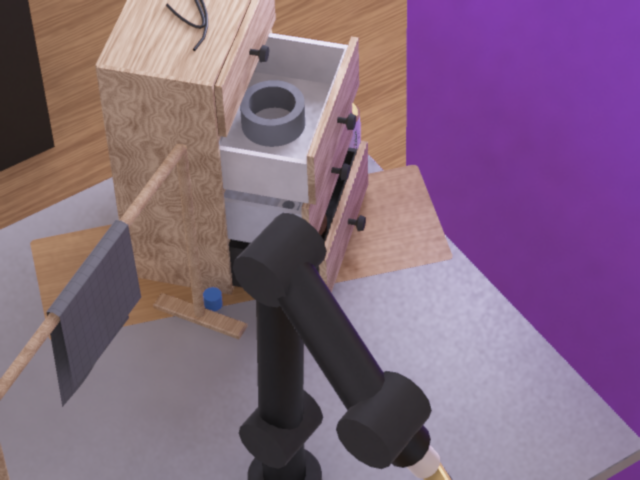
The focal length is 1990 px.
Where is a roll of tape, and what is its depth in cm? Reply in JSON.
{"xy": [273, 127], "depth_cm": 315.7}
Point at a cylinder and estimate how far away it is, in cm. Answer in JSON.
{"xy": [212, 299], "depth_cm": 326.5}
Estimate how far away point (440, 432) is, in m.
3.104
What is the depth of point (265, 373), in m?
2.789
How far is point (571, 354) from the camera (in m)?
3.716
